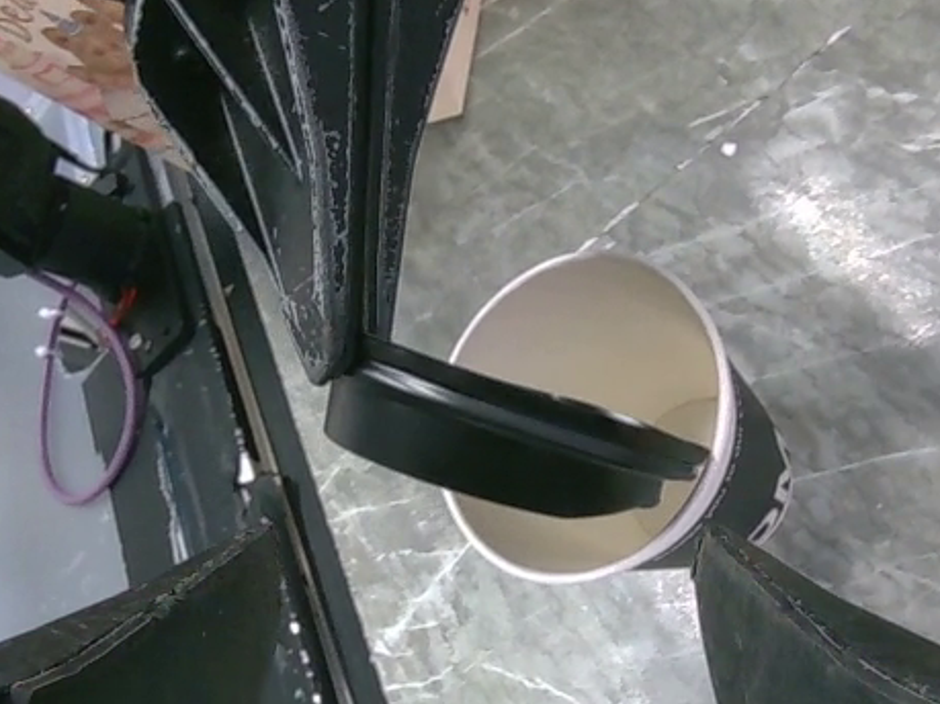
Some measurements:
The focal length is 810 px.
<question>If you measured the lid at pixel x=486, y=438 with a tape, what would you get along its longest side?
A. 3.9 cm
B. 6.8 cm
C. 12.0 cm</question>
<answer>B. 6.8 cm</answer>
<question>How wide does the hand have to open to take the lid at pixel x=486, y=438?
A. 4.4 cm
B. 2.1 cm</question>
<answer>B. 2.1 cm</answer>
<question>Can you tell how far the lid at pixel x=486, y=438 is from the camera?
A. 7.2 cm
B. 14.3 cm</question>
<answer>B. 14.3 cm</answer>
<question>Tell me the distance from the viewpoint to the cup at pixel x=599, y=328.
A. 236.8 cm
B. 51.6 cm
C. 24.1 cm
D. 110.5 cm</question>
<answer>C. 24.1 cm</answer>
